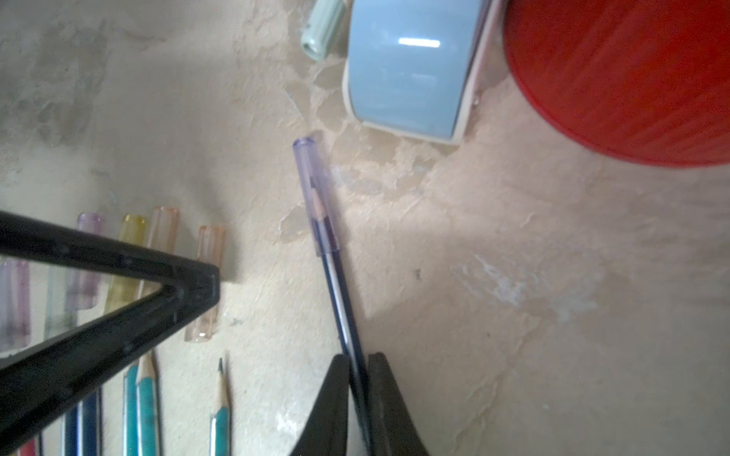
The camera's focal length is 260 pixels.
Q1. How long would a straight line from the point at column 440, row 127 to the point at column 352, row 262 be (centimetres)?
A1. 6

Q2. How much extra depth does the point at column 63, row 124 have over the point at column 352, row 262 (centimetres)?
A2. 5

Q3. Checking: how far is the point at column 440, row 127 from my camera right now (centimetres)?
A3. 8

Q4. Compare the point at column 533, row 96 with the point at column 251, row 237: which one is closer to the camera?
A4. point at column 533, row 96

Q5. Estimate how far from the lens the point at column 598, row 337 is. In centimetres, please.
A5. 9

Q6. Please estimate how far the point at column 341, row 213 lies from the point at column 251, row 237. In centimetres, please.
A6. 4

